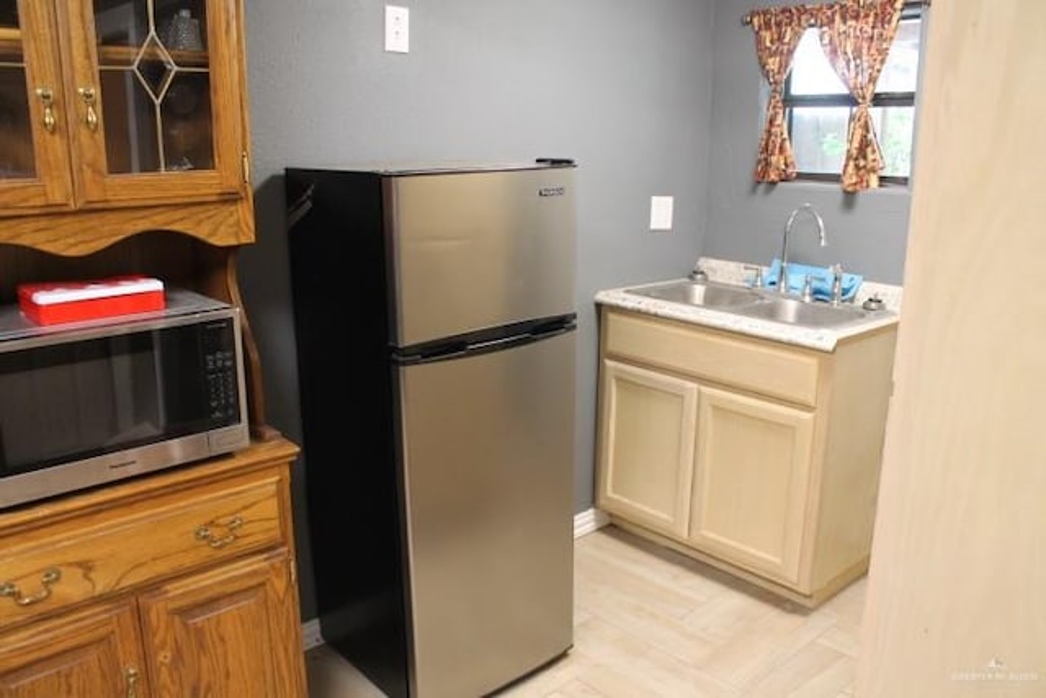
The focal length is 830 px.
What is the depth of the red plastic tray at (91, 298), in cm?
160.3
